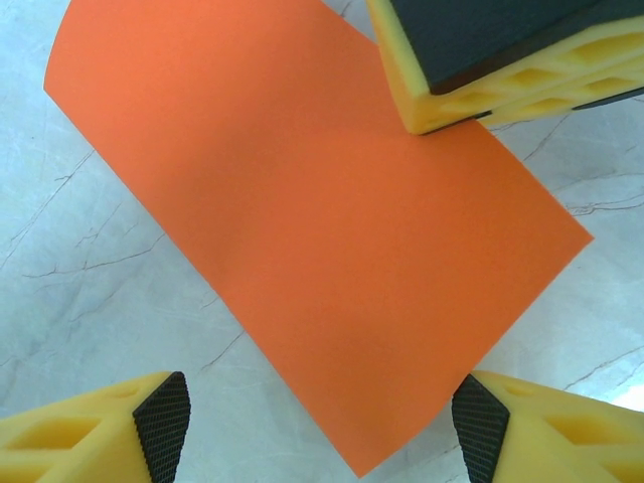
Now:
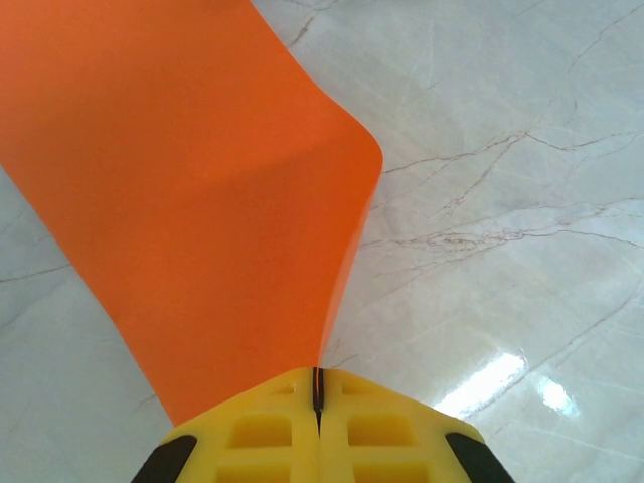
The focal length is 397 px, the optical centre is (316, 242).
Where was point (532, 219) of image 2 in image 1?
[609, 190]
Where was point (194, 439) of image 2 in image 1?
on the gripper
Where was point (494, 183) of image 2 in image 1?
[557, 151]
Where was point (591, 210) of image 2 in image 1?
out of view
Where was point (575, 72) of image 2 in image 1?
out of view
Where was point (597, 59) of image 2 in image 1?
out of view
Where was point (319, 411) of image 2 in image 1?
on the gripper
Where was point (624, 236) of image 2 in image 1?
out of view
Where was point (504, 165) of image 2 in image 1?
[571, 129]
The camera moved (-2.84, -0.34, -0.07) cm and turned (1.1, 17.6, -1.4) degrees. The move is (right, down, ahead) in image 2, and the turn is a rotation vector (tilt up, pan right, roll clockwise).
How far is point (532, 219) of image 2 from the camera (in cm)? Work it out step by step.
Same point in image 1: (609, 190)
Lens distortion: small
With the camera's turn undone = (609, 190) rotated by (-1.1, -17.6, 1.4) degrees = (452, 210)
Disparity in x = 452 − 532 = -80 px
Pixels from centre = 452 − 316 = 136 px
Depth = (focal length × move right − pixels from centre × move ahead) / disparity = (397 × (-2.84) − 136 × (-0.07)) / (-80) = (-1127.48 − (-9.52)) / (-80) = -1117.96 / (-80) = 14.0 cm
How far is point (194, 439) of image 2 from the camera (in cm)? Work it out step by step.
Same point in image 1: it moves with the camera, so can't triangulate
Depth ≈ 6.1 cm
